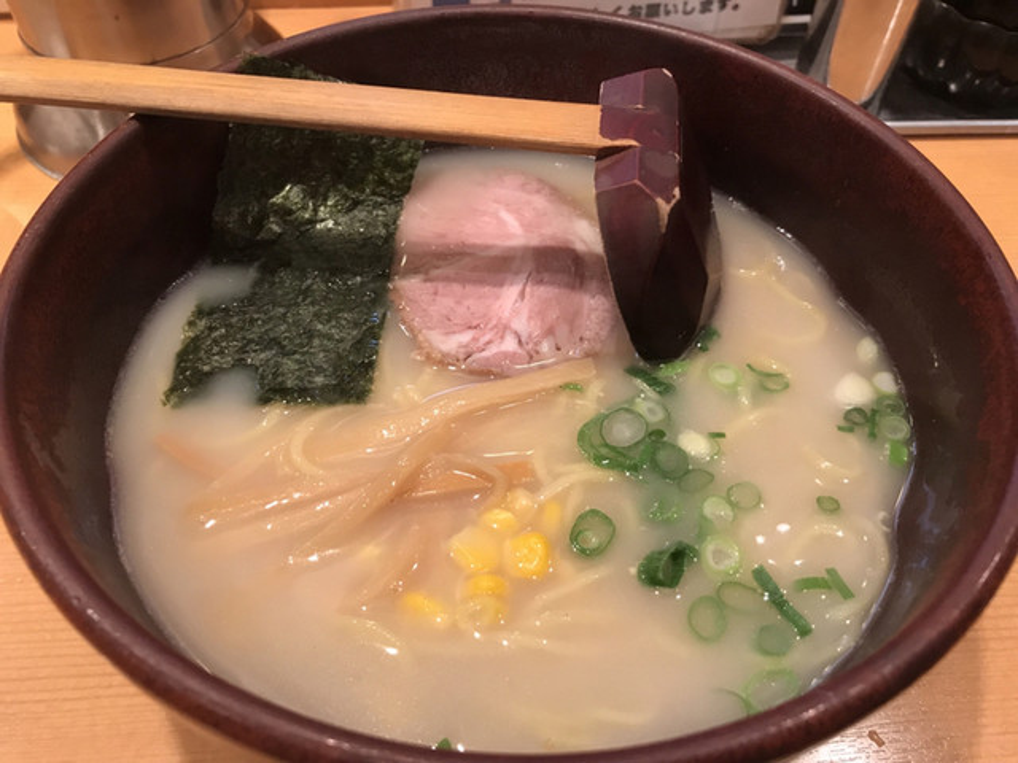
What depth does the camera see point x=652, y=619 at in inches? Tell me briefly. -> Depth: 11.5 inches.
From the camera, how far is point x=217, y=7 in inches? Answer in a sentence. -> It's roughly 15.5 inches from the lens.
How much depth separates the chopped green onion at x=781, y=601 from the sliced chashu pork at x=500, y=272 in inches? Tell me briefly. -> Around 2.3 inches, I think.
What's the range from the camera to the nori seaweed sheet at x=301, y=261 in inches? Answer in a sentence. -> The nori seaweed sheet at x=301, y=261 sits about 13.7 inches away.
